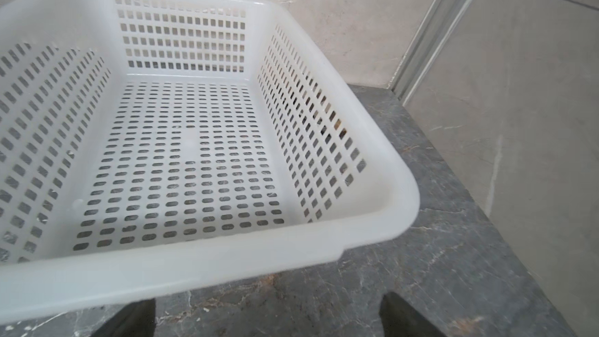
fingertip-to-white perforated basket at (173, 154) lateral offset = 4.3 inches to the left
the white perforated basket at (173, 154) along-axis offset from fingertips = 6.5 inches
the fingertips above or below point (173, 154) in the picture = below
